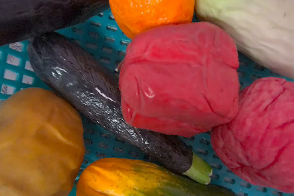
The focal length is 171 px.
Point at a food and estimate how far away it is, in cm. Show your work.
Position in the image: (179, 80)
Endpoints: (119, 87), (238, 75)
Apparent size = sqrt((238 - 119)^2 + (87 - 75)^2) = 120 px
True size: about 6.8 cm
Depth = focal length * true size / apparent size = 171 * 6.8 / 120 = 9.7 cm
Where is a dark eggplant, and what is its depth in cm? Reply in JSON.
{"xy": [101, 98], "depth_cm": 12.1}
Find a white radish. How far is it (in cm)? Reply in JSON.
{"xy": [280, 25], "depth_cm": 10.2}
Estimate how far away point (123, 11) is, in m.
0.104
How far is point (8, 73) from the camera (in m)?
0.139
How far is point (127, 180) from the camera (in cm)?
12.0
